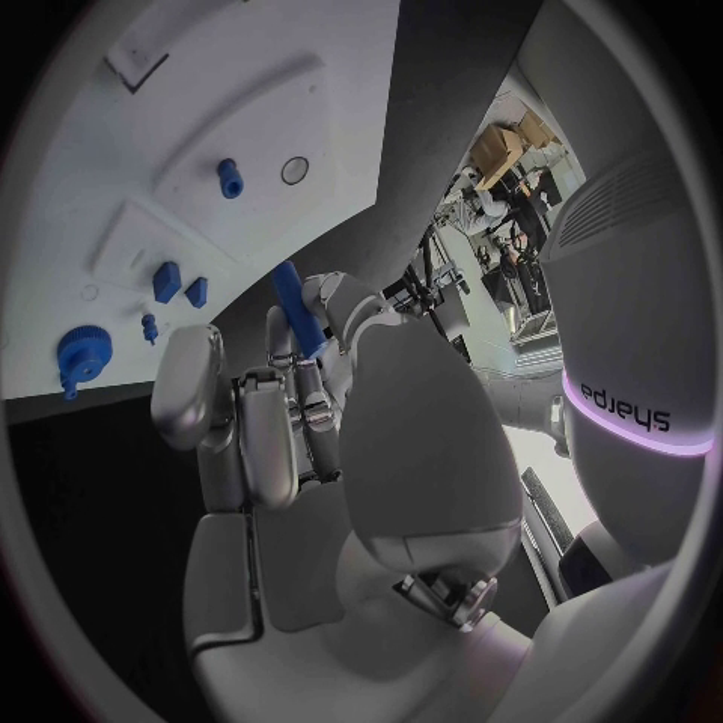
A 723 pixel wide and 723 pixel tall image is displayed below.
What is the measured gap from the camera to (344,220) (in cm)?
23.0

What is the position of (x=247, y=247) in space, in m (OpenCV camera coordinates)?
(-0.102, -0.085, 0.161)

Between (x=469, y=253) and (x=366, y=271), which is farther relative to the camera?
(x=469, y=253)

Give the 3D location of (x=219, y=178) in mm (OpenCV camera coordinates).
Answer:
(-85, -90, 87)

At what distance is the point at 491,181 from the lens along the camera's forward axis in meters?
1.412

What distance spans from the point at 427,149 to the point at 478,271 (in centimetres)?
366.7

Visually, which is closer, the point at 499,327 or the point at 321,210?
the point at 321,210

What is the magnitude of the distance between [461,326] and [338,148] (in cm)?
168.6

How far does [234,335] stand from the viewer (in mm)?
300

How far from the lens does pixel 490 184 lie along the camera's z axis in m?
1.474

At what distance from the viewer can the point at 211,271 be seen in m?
0.152

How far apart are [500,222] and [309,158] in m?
2.871

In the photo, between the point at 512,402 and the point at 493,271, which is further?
the point at 493,271

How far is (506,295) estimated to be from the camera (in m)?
2.638

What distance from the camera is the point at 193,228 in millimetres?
103

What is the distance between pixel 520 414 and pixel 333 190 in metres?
0.486

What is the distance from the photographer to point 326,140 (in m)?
0.113

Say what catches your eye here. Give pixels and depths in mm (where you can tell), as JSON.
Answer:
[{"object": "round gear", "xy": [83, 354]}, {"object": "blue rod", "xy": [294, 306]}, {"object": "short peg", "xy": [228, 176], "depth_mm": 81}]
